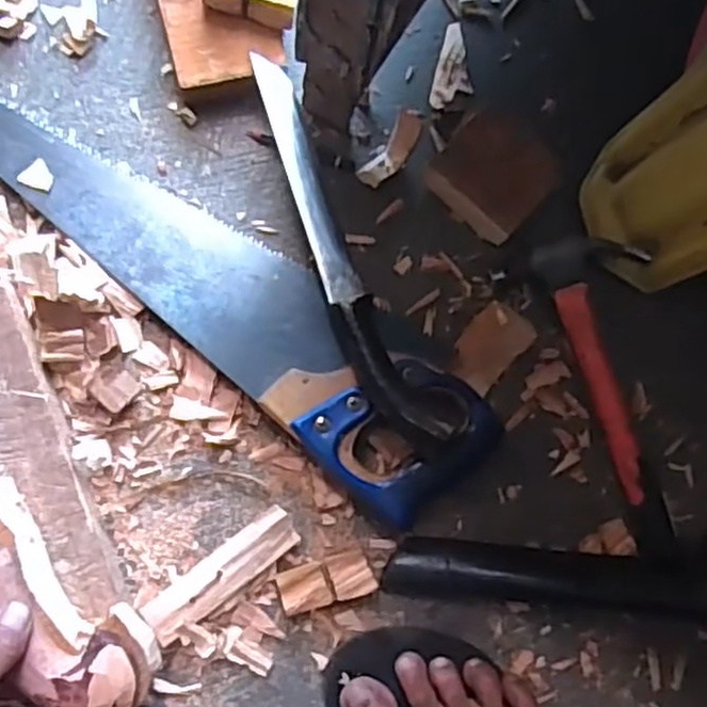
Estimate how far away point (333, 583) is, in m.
0.506
